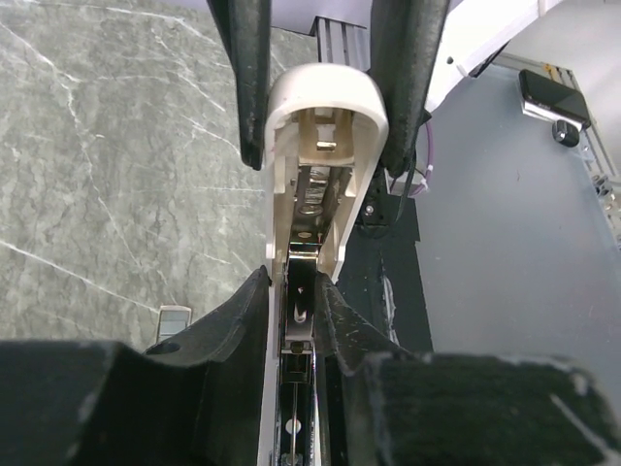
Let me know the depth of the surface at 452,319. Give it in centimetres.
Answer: The surface at 452,319 is at a depth of 47.0 cm.
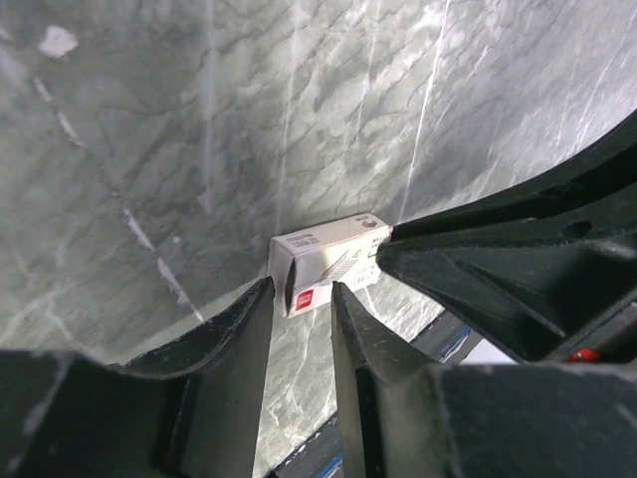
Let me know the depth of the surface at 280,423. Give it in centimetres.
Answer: The surface at 280,423 is at a depth of 22.9 cm.
